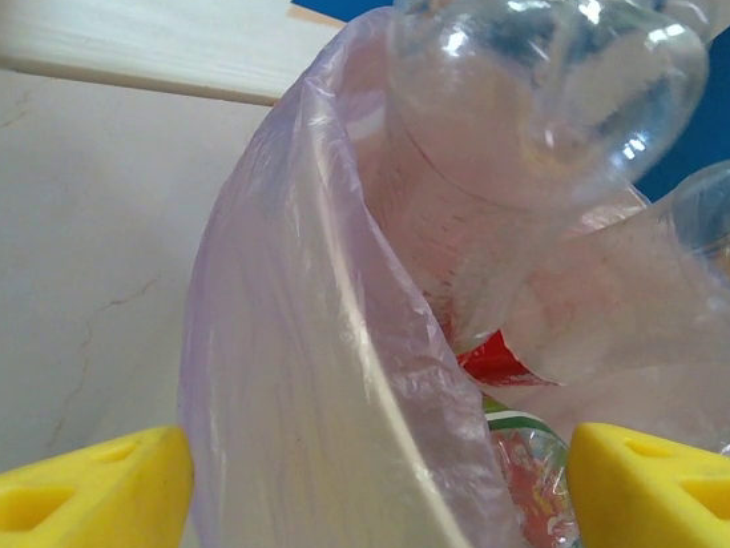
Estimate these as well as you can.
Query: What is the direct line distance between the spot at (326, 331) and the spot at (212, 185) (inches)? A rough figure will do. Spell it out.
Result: Eighteen inches.
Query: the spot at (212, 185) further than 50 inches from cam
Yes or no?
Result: No.
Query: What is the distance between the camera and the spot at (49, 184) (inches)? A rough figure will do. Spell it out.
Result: Sixteen inches.
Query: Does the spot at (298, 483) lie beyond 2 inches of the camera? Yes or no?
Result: Yes.
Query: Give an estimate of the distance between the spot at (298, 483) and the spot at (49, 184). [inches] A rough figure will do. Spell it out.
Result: Sixteen inches.
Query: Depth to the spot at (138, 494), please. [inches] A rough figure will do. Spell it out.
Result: Three inches.
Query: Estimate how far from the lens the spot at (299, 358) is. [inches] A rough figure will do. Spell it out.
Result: Four inches.
